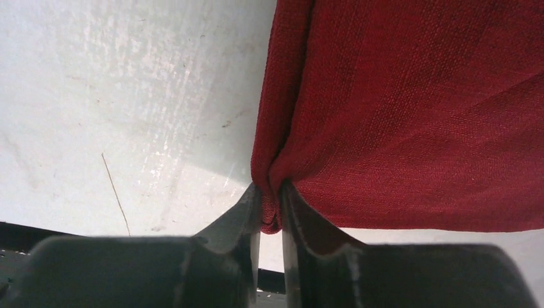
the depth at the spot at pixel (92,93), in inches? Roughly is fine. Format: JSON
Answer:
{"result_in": 4}
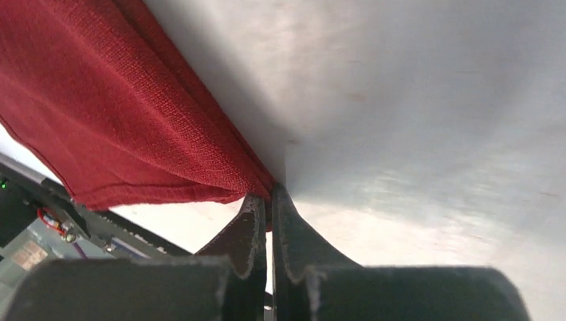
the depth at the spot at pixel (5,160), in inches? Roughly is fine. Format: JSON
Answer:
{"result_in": 15}
